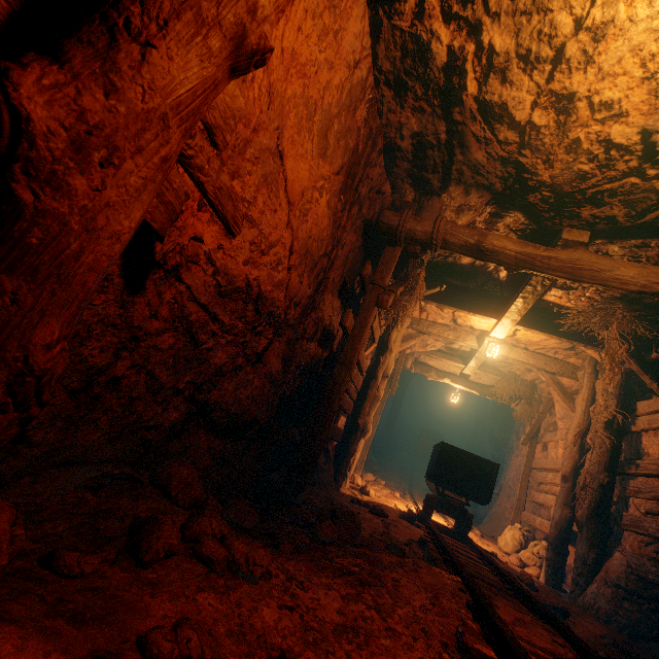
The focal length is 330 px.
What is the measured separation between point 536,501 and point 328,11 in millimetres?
9856

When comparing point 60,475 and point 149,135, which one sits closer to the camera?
point 149,135

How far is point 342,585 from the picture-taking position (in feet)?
6.87

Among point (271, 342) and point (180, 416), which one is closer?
point (180, 416)

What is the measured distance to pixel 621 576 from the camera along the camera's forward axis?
15.0ft

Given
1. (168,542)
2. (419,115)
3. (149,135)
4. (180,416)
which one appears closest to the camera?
(149,135)

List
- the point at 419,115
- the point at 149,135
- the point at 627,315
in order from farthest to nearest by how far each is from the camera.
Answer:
the point at 627,315 → the point at 419,115 → the point at 149,135

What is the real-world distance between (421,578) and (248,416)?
1.99 meters

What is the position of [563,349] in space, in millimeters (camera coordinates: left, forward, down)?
(-5274, 7418, 452)

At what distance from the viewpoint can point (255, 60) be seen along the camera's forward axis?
108 centimetres

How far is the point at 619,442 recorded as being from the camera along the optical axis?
18.1ft

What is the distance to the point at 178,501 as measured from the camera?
204 centimetres

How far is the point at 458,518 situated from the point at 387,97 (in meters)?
6.59

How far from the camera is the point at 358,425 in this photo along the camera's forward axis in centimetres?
635

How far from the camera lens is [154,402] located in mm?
2355

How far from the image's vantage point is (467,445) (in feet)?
54.3

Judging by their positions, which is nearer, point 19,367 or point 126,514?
point 19,367

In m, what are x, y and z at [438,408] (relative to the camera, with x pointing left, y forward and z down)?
(-6.73, 20.42, 4.88)

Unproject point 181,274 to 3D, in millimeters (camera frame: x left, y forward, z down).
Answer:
(966, 2154, -360)

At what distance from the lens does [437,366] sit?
38.0 feet

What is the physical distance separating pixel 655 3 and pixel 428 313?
6468 millimetres

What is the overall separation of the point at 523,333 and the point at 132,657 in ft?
26.0

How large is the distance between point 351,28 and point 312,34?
2.21 ft
